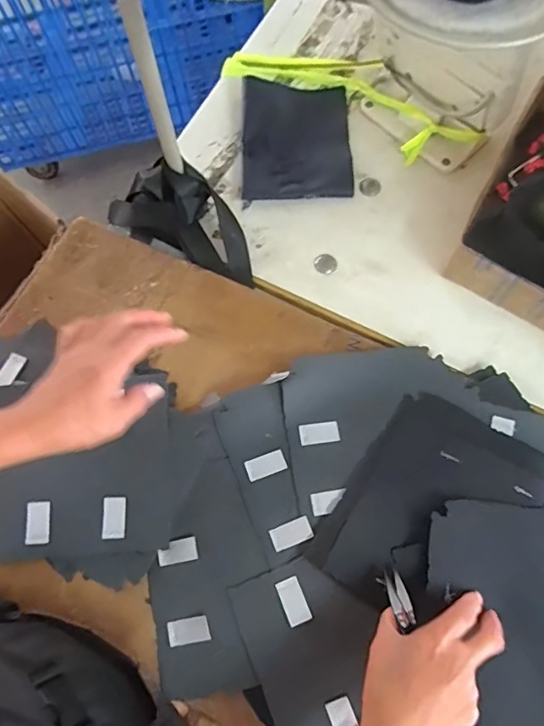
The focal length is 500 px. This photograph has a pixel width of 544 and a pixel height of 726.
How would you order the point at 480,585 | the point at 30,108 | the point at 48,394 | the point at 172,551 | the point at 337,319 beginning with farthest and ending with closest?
the point at 30,108 > the point at 337,319 > the point at 172,551 > the point at 480,585 > the point at 48,394

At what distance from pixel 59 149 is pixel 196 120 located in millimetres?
1175

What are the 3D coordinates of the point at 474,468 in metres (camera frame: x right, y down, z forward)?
(0.183, 0.095, 0.441)

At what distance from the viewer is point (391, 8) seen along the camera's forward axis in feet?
0.896

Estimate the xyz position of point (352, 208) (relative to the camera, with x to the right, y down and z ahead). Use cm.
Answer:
(9.5, -17.9, 59.6)

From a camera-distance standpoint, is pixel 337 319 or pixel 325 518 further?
pixel 337 319

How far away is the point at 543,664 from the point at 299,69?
717mm

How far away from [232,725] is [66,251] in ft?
1.696

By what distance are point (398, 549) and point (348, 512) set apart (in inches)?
2.07

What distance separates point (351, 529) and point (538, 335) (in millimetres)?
292

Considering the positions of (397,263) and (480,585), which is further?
(397,263)

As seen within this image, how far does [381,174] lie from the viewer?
24.11 inches

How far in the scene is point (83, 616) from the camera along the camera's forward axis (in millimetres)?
449

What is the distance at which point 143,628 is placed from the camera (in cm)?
43.8

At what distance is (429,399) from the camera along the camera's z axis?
0.488 meters

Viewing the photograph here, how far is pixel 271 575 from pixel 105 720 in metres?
0.163

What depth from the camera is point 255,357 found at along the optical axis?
520 mm

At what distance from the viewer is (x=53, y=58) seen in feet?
4.626

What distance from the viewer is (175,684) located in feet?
1.370

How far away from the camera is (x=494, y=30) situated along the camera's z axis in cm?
26.7

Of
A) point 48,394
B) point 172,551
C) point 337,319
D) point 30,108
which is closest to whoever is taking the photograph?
point 48,394

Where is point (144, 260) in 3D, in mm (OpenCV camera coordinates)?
(-144, -114, 577)
